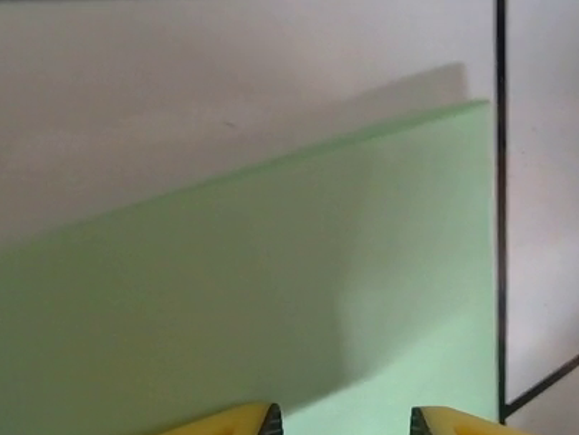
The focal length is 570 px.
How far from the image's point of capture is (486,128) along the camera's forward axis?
111 millimetres

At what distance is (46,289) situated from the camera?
0.236 feet

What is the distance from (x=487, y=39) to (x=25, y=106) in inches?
3.24

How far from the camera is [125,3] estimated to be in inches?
2.79

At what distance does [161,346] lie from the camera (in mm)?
82

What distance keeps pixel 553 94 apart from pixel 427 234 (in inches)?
1.85

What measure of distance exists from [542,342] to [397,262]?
0.199 ft

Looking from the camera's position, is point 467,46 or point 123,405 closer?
point 123,405

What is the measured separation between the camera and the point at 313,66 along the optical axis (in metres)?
0.087

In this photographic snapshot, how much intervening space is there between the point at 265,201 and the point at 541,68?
7.2cm

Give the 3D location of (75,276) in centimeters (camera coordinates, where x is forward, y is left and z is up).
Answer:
(7.3, 2.7, -0.7)

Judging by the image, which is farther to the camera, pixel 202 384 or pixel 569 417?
pixel 569 417

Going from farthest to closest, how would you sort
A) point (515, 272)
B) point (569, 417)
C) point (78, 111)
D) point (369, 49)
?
point (569, 417) > point (515, 272) > point (369, 49) > point (78, 111)

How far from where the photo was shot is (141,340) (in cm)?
8.0

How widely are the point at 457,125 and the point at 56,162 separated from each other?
0.233 ft

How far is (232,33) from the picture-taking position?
7.9 cm

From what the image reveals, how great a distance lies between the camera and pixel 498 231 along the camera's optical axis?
0.392 feet

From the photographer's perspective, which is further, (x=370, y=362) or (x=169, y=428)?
(x=370, y=362)

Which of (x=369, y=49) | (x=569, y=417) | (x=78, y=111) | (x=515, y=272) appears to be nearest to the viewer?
(x=78, y=111)

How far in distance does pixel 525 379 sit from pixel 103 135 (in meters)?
0.116

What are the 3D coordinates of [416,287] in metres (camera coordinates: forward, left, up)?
(0.109, -0.025, -0.014)

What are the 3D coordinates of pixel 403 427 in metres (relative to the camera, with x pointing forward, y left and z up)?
(0.114, -0.023, -0.043)

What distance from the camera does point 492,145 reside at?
113 mm
